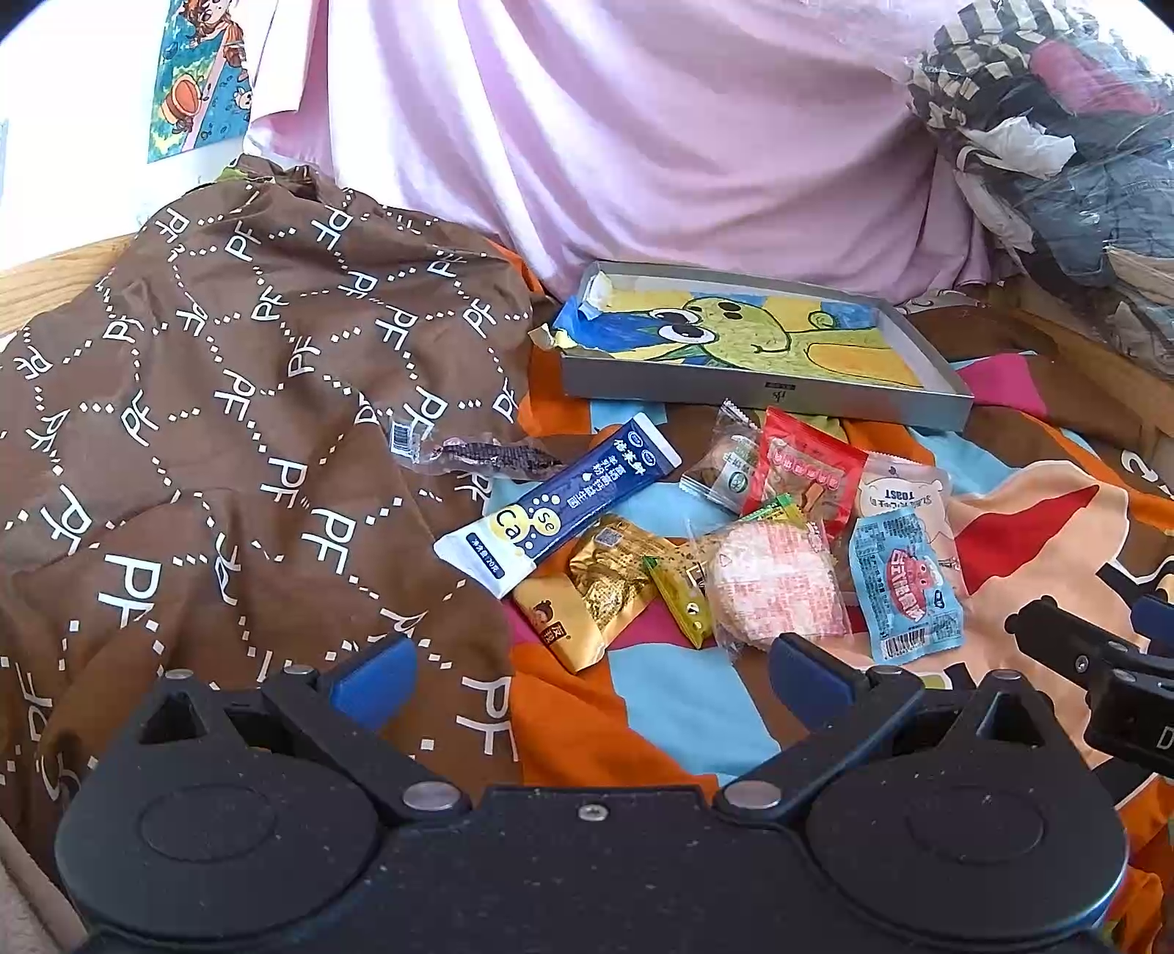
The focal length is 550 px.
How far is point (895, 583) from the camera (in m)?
0.283
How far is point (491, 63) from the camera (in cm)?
46.6
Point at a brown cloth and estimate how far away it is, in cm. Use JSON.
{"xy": [210, 505], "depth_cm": 22.8}
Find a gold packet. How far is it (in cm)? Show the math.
Position in the image: (552, 604)
Edge pixels: (538, 636), (585, 604)
Apparent size = √((585 − 538)² + (636 − 604)²) = 57 px
Actual size ≈ 2.9 cm
Depth = focal length × actual size ÷ apparent size = 550 × 2.9 ÷ 57 = 28.0 cm
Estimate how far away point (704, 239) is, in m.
0.571
